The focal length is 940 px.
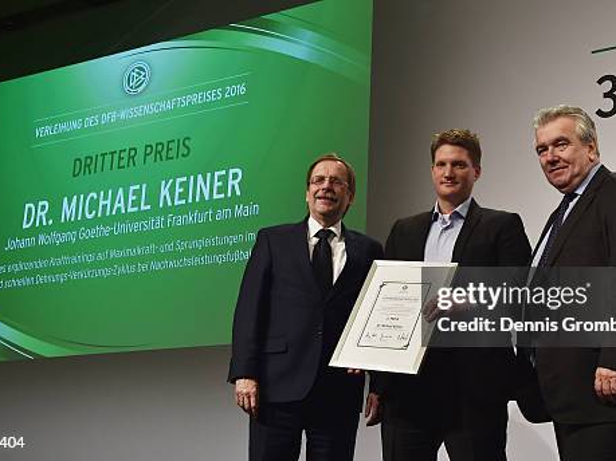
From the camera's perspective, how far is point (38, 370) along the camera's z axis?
4531 millimetres

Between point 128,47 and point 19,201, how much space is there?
3.14 feet

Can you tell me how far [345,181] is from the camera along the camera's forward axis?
2.76 metres

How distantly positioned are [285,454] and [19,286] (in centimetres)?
210

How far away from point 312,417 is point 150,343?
128 centimetres

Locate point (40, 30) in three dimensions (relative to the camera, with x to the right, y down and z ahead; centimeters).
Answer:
(-143, -108, 510)

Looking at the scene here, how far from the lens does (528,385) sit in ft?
7.51

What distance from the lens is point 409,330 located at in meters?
2.36

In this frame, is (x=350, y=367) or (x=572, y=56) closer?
(x=350, y=367)

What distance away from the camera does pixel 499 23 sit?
359cm

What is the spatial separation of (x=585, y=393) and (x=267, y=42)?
227 centimetres

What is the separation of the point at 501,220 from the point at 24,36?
140 inches

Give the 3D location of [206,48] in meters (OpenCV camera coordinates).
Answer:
(-0.43, -0.77, 4.00)

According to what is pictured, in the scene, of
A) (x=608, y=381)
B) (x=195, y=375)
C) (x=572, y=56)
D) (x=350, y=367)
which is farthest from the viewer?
(x=195, y=375)

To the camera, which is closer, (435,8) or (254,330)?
(254,330)

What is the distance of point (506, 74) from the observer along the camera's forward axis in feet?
11.5

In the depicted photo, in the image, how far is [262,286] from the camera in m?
2.69

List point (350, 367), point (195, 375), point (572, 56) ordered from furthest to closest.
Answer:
point (195, 375)
point (572, 56)
point (350, 367)

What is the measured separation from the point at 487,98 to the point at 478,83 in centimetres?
8

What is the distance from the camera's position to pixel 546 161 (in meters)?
2.21

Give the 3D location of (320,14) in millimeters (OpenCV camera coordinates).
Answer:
(48, -849, 3679)

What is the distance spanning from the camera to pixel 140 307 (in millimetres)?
3809

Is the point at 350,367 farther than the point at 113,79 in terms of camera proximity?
No
